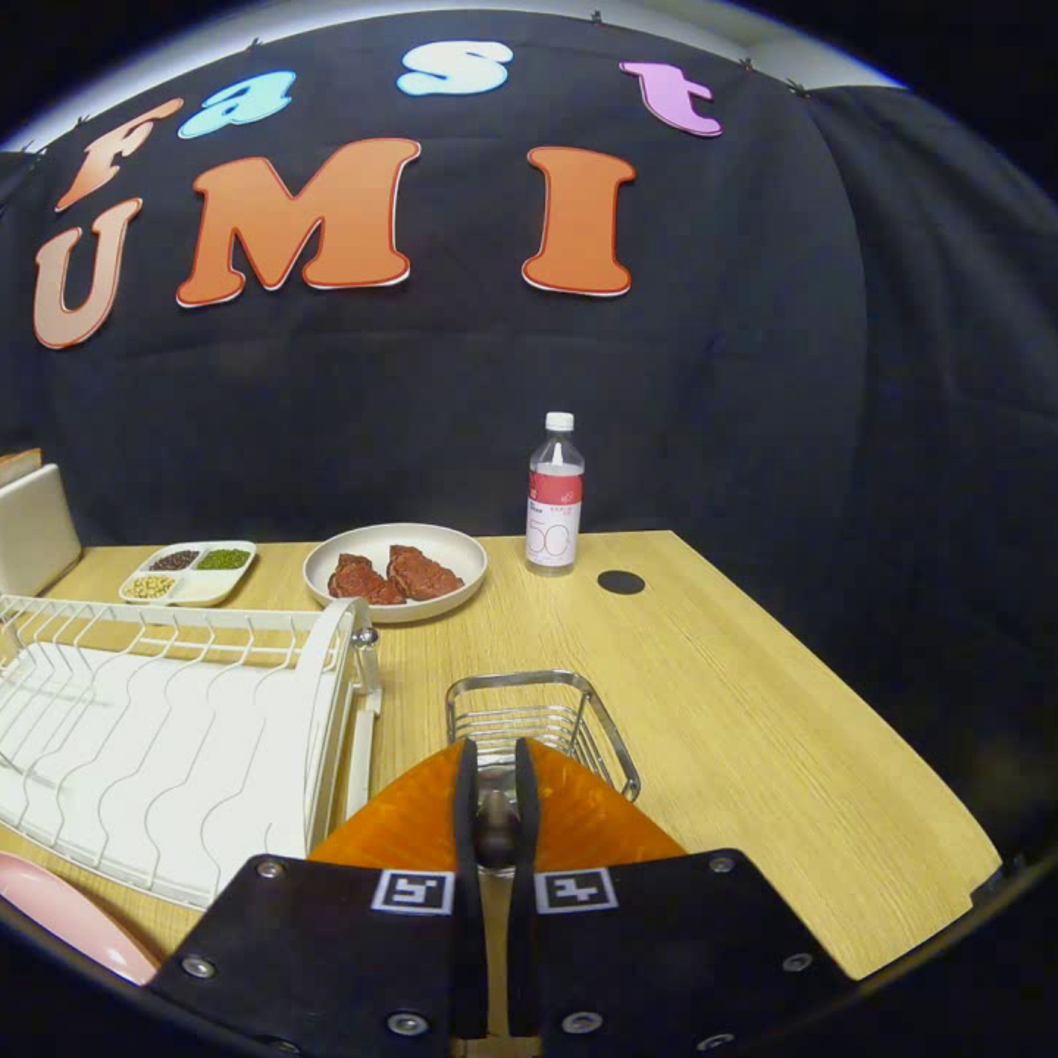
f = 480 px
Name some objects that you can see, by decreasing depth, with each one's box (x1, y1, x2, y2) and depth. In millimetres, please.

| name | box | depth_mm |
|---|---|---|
| white round plate | [303, 523, 488, 625] | 529 |
| orange letter | [523, 147, 636, 297] | 519 |
| brown meat piece | [328, 553, 406, 605] | 478 |
| brown meat piece | [388, 545, 464, 601] | 477 |
| clear plastic bottle | [526, 411, 585, 576] | 464 |
| white divided dish | [119, 541, 257, 607] | 441 |

